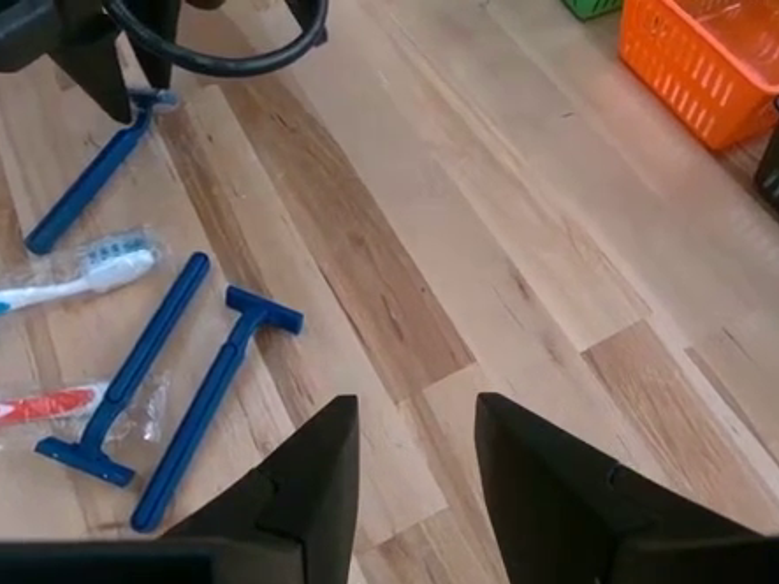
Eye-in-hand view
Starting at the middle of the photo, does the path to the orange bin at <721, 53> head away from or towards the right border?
towards
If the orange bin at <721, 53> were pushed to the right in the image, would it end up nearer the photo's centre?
no
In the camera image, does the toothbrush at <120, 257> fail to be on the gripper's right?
yes
